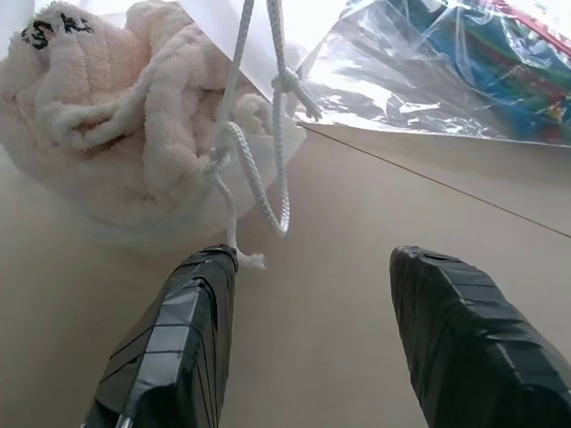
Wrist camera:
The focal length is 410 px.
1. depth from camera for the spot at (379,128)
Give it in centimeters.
27.1
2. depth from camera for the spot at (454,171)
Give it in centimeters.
25.5
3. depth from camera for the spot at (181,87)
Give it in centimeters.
14.5
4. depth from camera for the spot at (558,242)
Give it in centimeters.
22.9
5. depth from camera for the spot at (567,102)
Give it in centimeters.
30.3
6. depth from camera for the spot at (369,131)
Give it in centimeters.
26.8
